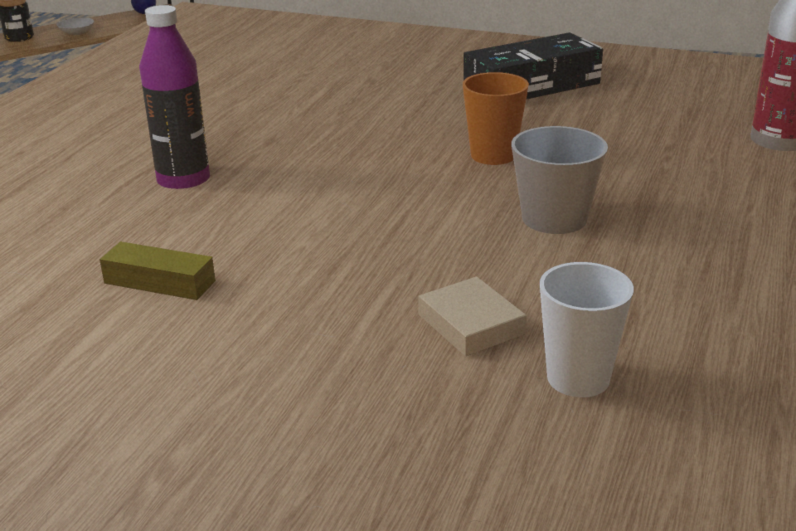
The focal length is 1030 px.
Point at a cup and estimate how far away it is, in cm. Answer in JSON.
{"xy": [557, 185], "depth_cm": 96.8}
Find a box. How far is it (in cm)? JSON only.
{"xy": [541, 63], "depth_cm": 129.5}
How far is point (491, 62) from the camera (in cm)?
128.7
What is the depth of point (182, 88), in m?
1.055
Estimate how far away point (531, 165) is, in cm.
96.6
